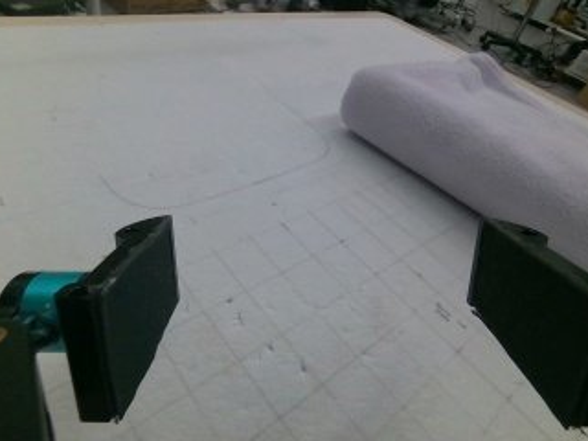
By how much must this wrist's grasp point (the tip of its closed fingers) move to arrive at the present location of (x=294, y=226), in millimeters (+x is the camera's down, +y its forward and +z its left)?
(-4, 88, 7)

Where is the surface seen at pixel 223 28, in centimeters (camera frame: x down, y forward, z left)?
(-18.8, 38.7, 6.9)

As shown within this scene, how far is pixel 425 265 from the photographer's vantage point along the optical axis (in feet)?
0.664

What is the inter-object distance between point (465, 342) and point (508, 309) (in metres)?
0.097

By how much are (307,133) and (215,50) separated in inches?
5.35

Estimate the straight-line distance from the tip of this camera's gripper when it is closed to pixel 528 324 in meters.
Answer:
0.054

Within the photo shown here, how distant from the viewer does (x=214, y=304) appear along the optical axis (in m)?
0.158

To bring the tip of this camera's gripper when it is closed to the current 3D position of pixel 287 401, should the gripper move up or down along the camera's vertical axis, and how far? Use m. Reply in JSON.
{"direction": "down", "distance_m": 0.054}

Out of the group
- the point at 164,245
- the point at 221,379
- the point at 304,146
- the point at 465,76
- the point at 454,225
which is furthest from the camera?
the point at 465,76

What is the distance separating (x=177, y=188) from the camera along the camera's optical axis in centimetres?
20.2

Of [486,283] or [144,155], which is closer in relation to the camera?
[486,283]

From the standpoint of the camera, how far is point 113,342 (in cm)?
6.6

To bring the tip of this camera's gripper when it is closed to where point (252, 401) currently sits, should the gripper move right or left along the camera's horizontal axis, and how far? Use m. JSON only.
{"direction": "left", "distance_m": 0.021}

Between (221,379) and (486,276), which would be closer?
(486,276)

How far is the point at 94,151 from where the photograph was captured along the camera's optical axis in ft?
0.684

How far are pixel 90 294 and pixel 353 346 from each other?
0.116 m

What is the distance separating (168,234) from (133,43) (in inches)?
11.21

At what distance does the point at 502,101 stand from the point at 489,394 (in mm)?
248

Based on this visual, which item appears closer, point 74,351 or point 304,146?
point 74,351

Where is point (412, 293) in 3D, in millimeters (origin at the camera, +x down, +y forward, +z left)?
(34, 187, -55)

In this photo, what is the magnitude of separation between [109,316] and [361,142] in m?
0.239

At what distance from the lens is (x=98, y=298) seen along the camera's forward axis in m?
0.063

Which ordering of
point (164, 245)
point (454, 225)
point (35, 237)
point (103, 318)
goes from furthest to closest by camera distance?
point (454, 225) > point (35, 237) > point (164, 245) > point (103, 318)

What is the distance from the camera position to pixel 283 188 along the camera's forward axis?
223mm

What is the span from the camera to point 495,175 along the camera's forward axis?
21.8 centimetres

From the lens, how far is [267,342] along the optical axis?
15.1 cm

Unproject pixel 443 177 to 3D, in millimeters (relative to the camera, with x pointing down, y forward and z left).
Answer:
(-26, 241, -90)
